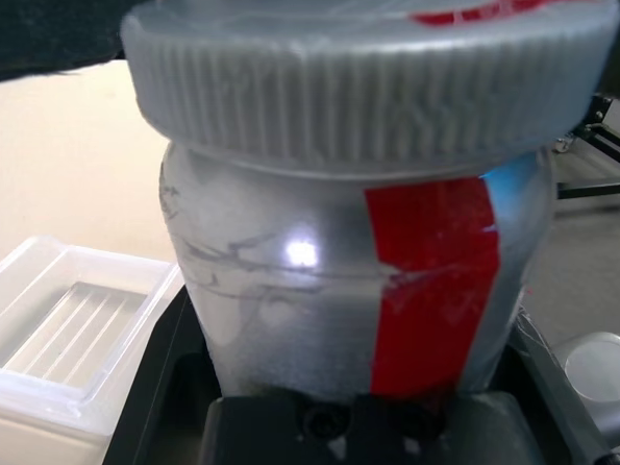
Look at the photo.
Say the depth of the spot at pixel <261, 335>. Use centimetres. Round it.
Looks like 6 cm.

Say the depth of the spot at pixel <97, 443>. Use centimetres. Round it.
Looks like 19 cm.

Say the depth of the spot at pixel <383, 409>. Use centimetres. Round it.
Looks like 6 cm.

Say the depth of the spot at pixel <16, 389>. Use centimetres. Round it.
Looks like 21 cm.

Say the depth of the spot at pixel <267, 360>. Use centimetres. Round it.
Looks like 6 cm.

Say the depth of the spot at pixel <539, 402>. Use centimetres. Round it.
Looks like 7 cm.

